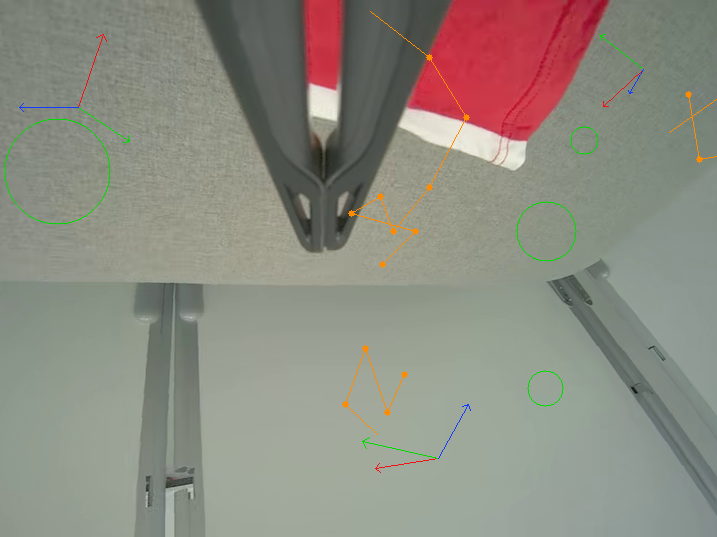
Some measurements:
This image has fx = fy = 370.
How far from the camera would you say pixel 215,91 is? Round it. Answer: 8 inches.
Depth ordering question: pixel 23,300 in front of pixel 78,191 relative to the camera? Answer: No.
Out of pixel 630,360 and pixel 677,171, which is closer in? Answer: Pixel 677,171.
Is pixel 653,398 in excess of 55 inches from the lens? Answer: No.
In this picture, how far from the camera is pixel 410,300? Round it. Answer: 33 inches.
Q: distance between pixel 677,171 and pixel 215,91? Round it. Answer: 20 inches.
